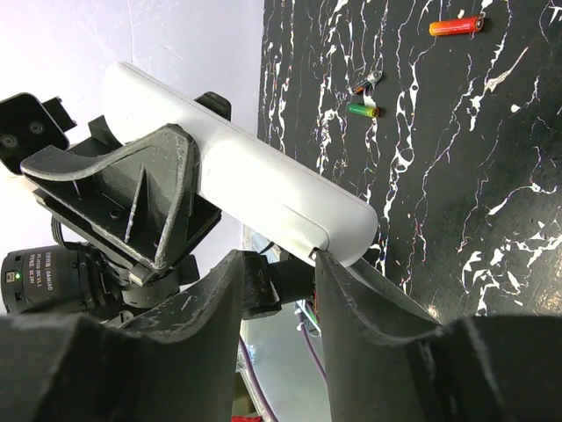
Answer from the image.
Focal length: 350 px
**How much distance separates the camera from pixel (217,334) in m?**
about 0.086m

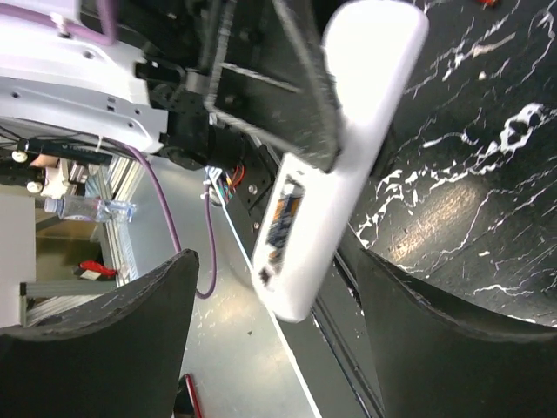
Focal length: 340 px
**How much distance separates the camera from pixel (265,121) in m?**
about 0.154m

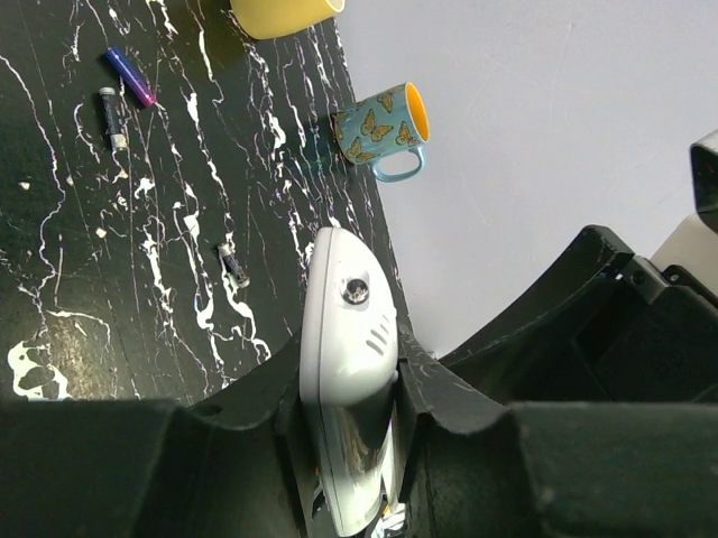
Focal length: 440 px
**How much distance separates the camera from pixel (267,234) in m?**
about 0.444m

